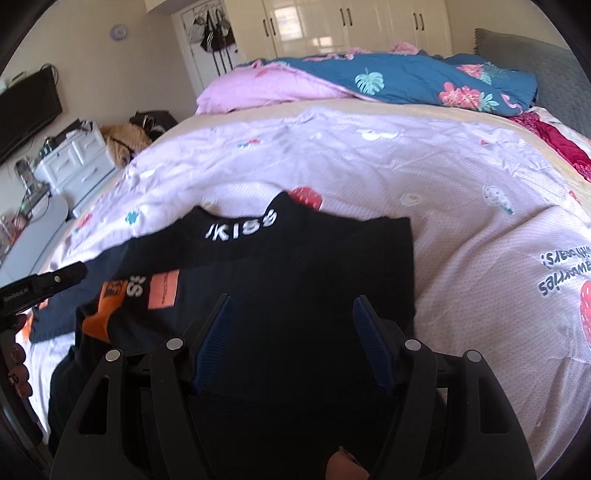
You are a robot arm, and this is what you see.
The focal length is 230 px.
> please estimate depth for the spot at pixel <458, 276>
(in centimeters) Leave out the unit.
16.8
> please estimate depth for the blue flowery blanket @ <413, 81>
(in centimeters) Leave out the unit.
57.8
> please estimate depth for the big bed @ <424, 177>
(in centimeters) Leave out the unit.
28.1
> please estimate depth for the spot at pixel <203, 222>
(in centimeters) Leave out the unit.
27.9
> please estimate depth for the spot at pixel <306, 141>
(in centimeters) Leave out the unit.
42.4
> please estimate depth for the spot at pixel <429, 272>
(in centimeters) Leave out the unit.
17.9
